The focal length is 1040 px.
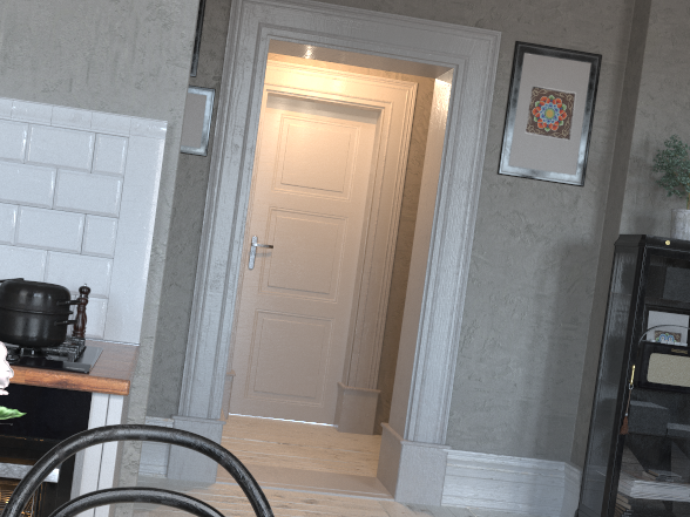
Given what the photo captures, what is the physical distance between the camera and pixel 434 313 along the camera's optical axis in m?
5.24

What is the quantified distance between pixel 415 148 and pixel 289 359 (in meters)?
1.68

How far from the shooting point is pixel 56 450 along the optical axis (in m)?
1.44

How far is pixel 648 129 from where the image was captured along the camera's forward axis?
205 inches

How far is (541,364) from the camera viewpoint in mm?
5353

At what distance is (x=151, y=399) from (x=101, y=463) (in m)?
2.73

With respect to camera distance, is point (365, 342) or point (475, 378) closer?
point (475, 378)

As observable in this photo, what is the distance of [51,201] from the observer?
2983 millimetres

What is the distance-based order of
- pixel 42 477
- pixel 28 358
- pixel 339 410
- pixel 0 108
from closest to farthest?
pixel 42 477 → pixel 28 358 → pixel 0 108 → pixel 339 410

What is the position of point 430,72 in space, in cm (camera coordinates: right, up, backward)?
(44, 97, -544)

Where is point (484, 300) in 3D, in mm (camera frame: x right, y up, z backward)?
(703, -215, -5297)

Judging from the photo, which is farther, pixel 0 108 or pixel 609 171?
pixel 609 171

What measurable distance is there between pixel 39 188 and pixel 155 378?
2206 mm

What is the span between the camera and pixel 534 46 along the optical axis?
5287mm

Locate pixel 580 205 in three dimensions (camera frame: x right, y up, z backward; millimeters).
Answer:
(1199, 269, -5365)

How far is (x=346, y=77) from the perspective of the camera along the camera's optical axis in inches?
274

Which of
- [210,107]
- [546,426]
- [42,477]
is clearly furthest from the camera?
[546,426]

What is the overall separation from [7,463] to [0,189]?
988 millimetres

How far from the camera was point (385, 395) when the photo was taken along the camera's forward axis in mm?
7074

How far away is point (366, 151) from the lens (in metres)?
7.18

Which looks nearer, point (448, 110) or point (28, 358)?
point (28, 358)

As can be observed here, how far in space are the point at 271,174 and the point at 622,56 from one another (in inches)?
102

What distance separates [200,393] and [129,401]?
2022 millimetres
